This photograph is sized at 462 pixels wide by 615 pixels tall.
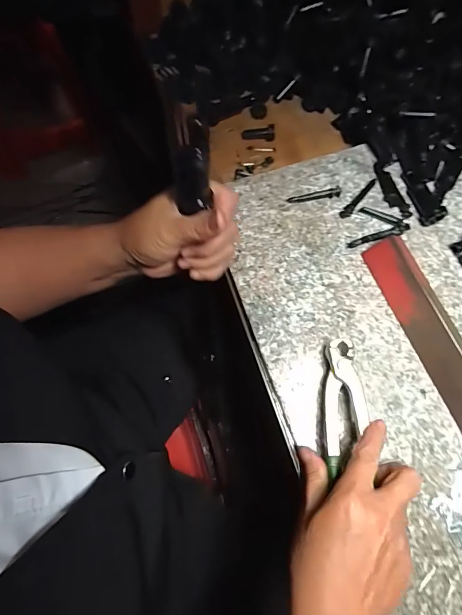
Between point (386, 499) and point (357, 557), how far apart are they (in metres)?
0.04

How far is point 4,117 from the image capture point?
123.2 cm

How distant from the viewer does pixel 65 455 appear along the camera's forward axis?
0.28 meters

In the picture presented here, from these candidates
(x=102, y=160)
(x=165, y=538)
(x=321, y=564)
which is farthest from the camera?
(x=102, y=160)

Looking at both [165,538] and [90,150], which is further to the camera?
[90,150]

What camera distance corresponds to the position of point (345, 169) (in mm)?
444

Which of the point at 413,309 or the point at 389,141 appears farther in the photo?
the point at 389,141

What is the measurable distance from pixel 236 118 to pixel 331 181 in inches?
6.08

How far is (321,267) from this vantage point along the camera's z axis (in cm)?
40.8

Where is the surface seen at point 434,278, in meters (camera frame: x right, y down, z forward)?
(0.212, -0.031, 0.410)

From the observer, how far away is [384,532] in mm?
269

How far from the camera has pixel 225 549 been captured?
0.47 metres

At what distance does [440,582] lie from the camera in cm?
32.7

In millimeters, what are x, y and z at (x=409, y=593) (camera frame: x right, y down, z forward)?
(148, 237, 326)

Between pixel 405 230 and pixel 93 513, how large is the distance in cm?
39.0

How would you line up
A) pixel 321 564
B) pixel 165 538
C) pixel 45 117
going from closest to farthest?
pixel 321 564 → pixel 165 538 → pixel 45 117

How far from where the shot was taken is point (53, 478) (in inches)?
10.49

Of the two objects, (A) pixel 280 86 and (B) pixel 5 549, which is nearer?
(B) pixel 5 549

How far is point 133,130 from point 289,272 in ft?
3.57

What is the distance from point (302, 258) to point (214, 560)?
36.3 centimetres

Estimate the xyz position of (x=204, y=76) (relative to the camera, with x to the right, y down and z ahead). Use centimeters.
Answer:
(-3.4, -29.7, 50.4)

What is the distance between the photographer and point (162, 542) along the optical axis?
1.181 ft

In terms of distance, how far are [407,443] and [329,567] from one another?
0.15 m
